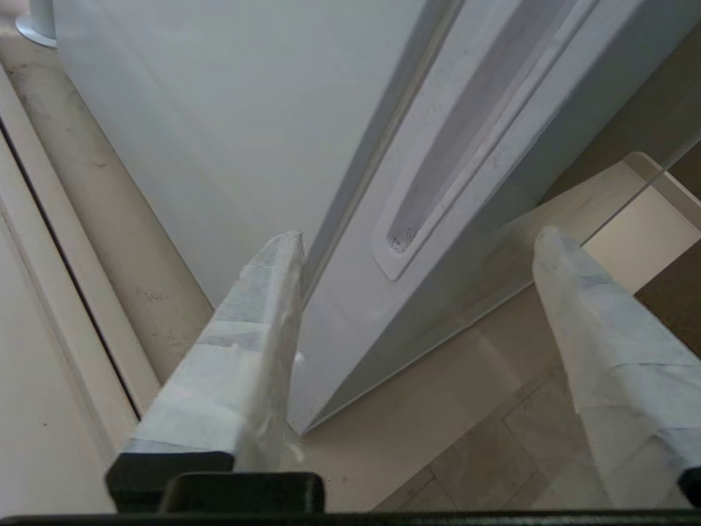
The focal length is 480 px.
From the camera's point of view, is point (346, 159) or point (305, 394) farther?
point (305, 394)

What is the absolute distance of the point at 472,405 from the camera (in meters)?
0.379

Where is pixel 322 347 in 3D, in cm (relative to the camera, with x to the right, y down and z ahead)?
(-1.4, 4.4, 24.9)

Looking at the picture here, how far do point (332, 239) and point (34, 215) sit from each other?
0.786 ft

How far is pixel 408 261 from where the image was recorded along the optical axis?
17.7 centimetres

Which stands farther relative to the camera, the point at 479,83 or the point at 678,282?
the point at 678,282

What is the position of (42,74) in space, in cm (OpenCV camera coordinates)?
(-27.0, -16.6, 43.6)

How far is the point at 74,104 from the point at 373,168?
36.4 cm

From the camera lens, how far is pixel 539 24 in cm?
11.8

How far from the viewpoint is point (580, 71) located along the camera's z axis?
11.7 cm

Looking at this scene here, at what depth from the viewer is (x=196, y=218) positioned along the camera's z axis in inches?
12.45

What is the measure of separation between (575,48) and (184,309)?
301mm

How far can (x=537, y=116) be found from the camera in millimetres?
128

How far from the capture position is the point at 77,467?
10.26 inches

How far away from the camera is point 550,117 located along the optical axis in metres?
0.126

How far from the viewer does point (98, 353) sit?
285 millimetres

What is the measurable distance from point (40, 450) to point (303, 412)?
0.459 ft

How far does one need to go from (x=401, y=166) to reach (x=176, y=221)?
0.754 feet

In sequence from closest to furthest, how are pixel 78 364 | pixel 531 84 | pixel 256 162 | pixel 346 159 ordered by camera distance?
pixel 531 84
pixel 346 159
pixel 256 162
pixel 78 364

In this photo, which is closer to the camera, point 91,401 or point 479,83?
point 479,83

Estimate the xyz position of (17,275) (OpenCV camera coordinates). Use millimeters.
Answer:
(-210, 8, 313)

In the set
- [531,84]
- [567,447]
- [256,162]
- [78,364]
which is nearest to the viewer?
[531,84]

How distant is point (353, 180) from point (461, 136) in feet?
0.175
